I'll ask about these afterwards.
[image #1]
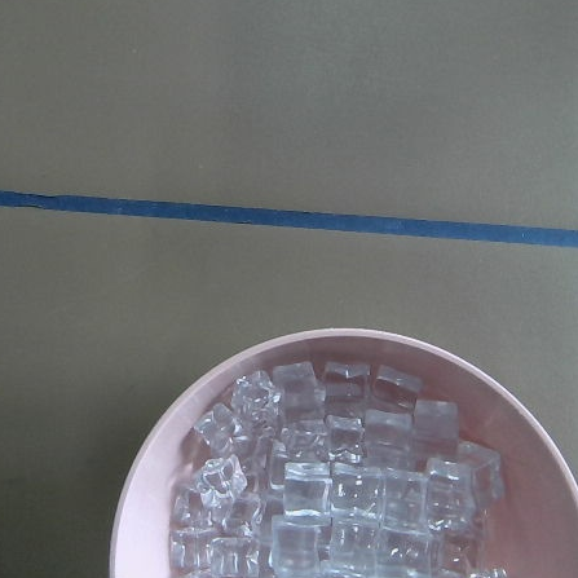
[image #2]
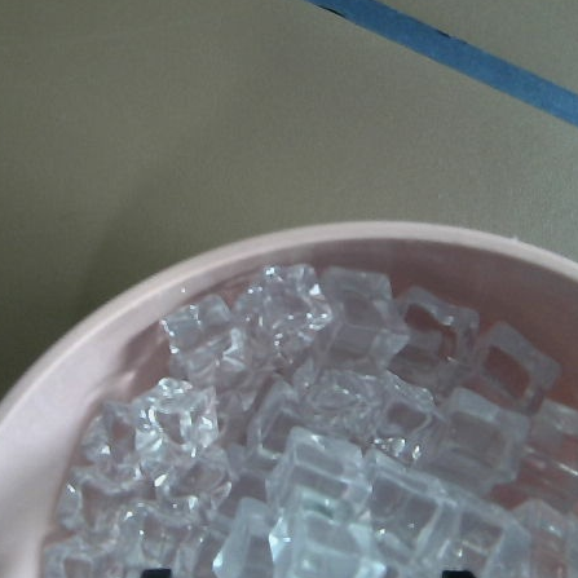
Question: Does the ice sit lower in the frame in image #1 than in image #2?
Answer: yes

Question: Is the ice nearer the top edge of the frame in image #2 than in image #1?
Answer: yes

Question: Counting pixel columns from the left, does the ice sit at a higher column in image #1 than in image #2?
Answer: no

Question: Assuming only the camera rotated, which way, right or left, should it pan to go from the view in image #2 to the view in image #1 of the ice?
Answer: right

